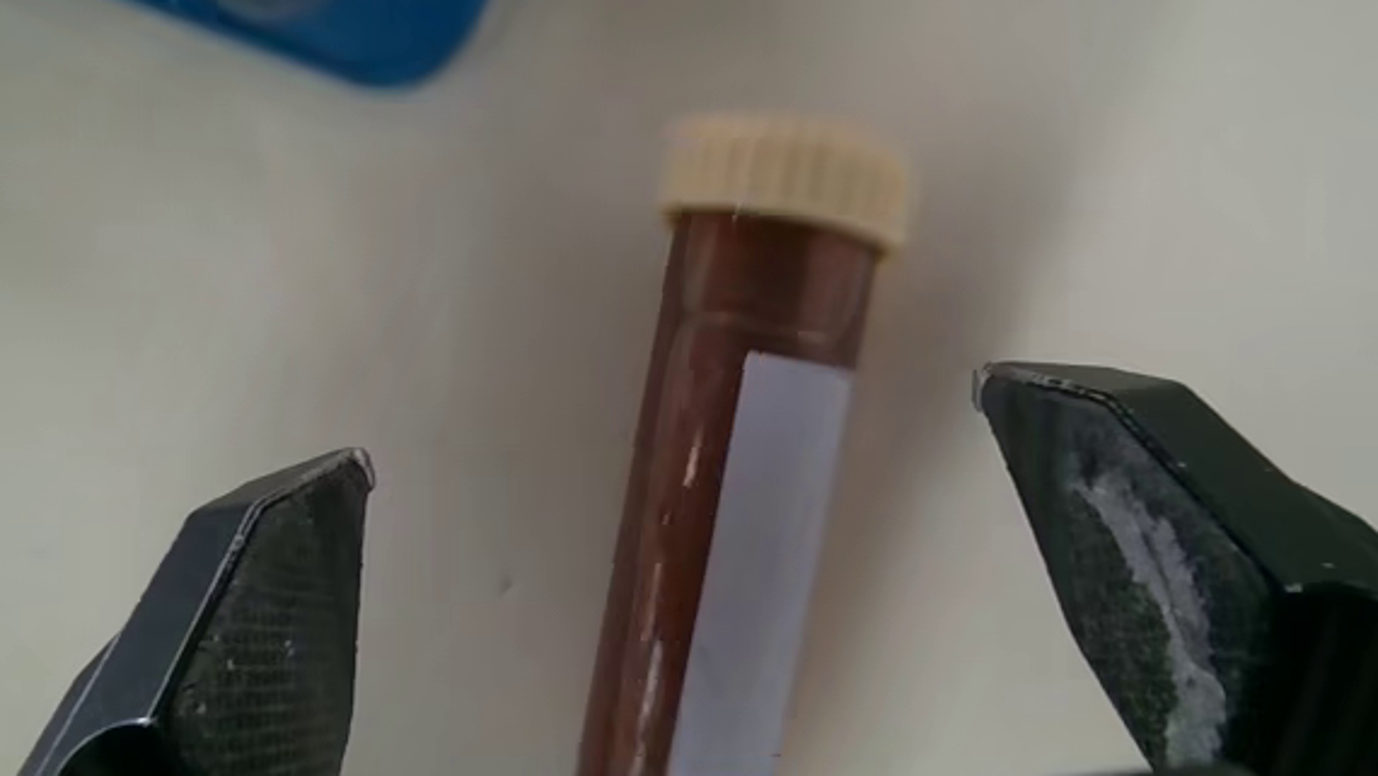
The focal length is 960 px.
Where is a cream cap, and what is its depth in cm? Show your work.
Position in the image: (789, 177)
Edges: (669, 157), (910, 192)
Span in pixels = sqrt((910 - 669)^2 + (192 - 157)^2) = 244 px
True span ≈ 3.4 cm
Depth = focal length * true span / span in pixels = 960 * 3.4 / 244 = 13.4 cm
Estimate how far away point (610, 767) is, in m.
0.131
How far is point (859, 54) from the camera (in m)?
0.146
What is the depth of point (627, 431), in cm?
15.0
